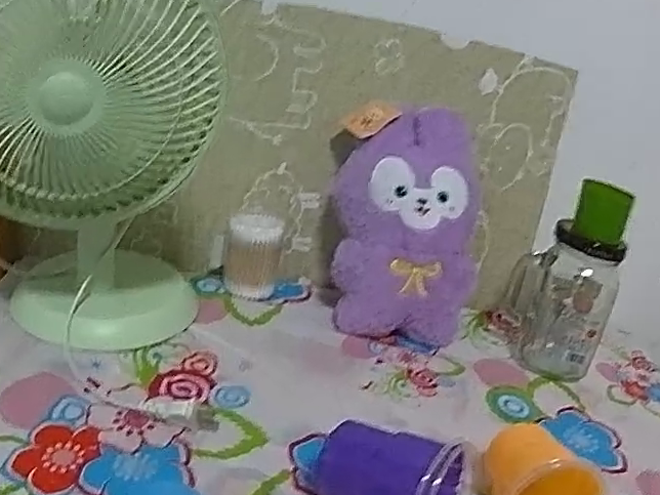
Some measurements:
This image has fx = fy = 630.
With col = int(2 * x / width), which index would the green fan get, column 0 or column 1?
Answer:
column 0
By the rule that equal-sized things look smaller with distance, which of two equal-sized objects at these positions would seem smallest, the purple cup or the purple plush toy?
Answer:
the purple plush toy
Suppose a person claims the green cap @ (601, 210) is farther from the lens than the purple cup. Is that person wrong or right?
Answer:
right
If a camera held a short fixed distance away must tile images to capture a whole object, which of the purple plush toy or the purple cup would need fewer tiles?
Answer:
the purple cup
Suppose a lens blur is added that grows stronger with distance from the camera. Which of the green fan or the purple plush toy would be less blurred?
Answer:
the green fan
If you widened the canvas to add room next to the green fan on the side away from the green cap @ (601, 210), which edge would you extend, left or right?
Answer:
left
